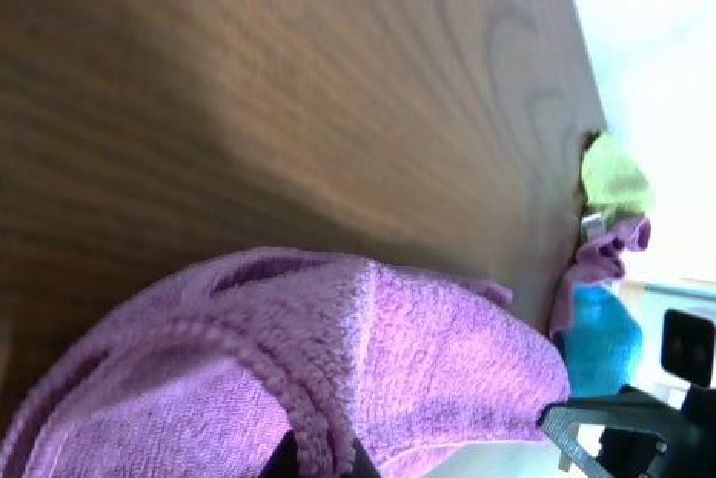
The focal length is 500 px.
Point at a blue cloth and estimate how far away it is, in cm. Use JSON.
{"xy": [604, 337], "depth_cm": 55.3}
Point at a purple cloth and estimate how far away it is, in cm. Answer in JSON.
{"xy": [596, 269], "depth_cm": 59.2}
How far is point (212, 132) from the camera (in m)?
0.130
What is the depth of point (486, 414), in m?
0.263
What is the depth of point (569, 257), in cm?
59.3
